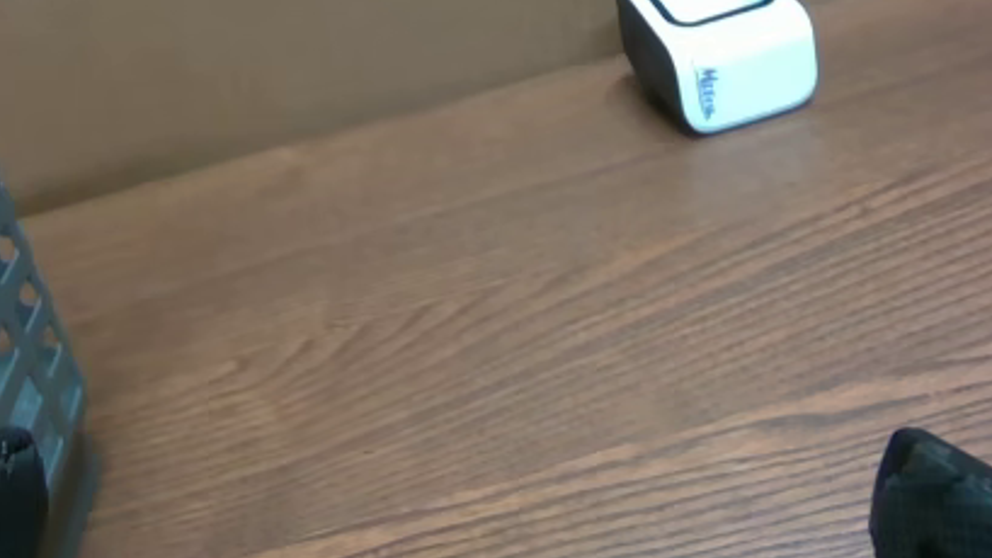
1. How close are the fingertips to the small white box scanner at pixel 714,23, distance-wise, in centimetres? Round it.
44
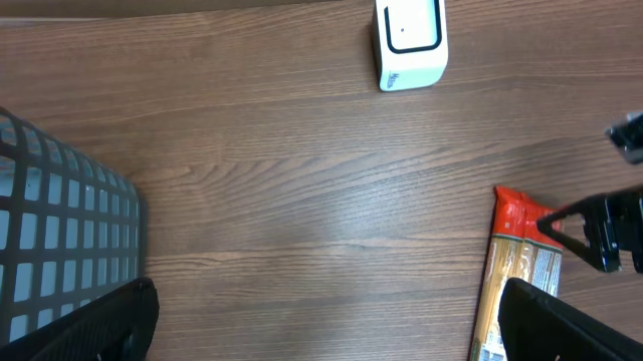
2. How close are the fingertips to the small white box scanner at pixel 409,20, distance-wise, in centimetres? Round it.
43
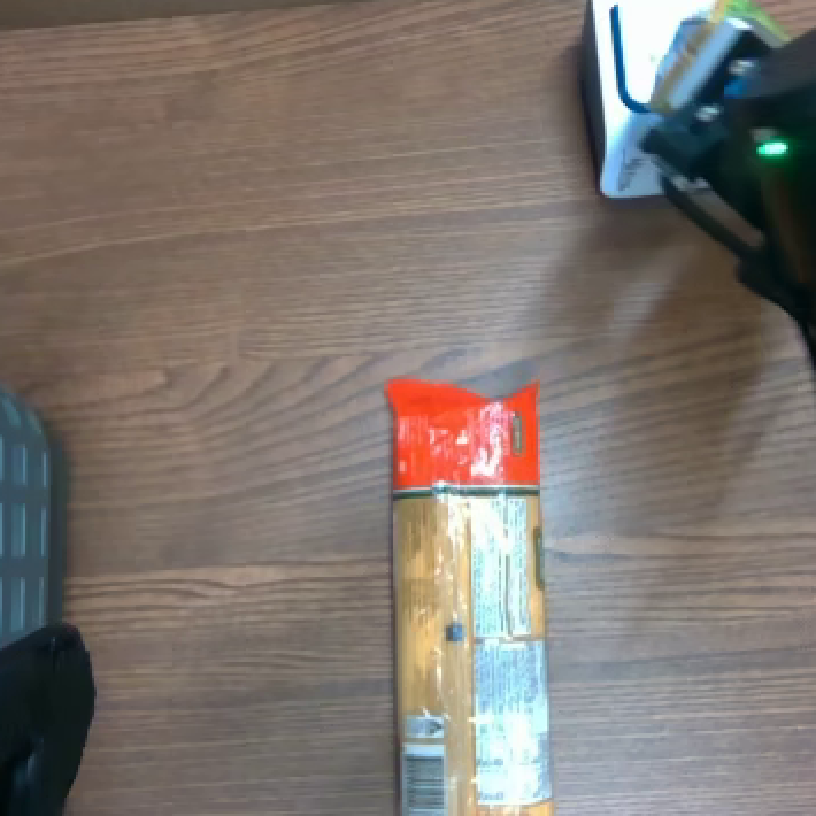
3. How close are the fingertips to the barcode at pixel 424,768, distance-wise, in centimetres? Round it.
34
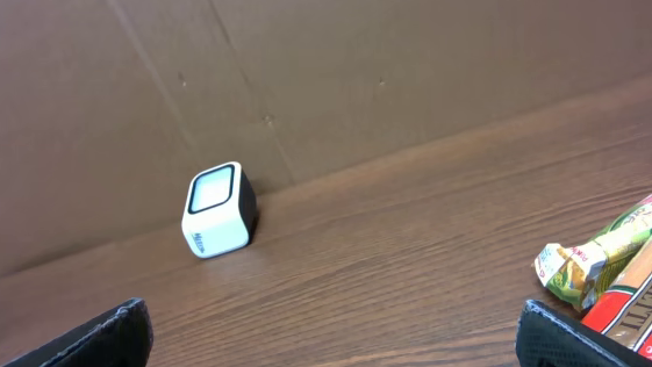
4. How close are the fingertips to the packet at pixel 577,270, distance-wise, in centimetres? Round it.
23
